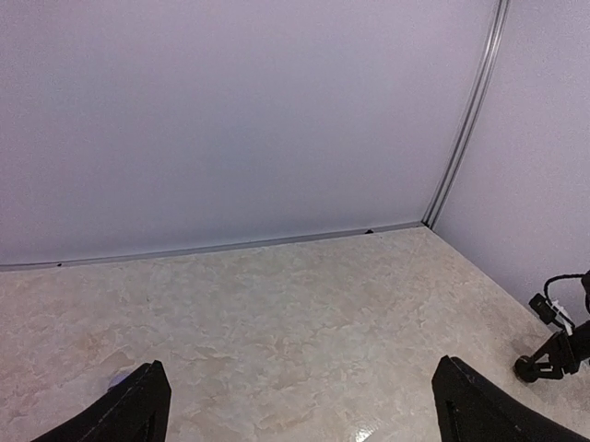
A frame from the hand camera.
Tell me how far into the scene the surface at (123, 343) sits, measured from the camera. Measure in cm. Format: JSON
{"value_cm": 34.9}
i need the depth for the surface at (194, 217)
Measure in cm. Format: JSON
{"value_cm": 55.3}
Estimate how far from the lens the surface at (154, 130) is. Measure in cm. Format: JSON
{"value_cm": 44.0}
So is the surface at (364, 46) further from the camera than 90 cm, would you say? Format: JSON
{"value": false}
